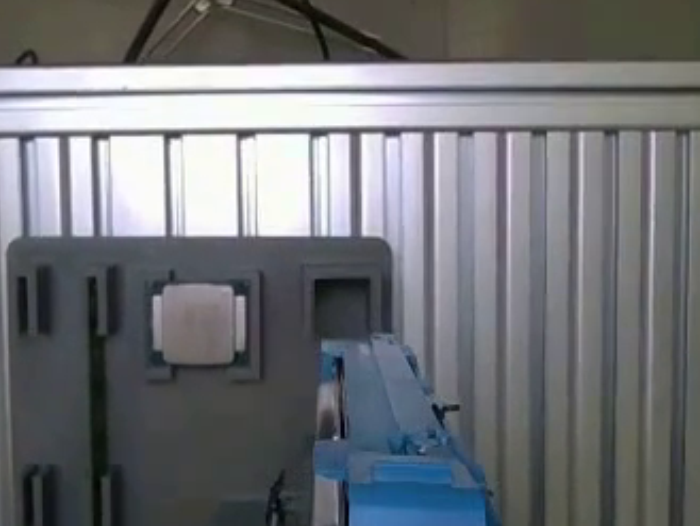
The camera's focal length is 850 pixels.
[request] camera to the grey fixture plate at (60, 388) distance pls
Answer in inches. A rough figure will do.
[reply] Somewhere near 17 inches.
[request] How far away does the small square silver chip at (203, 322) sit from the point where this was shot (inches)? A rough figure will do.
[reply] Roughly 17 inches from the viewpoint.
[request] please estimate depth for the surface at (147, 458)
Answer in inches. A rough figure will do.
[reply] Depth: 18 inches.
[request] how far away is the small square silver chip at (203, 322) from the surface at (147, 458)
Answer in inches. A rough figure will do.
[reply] I'd say 3 inches.
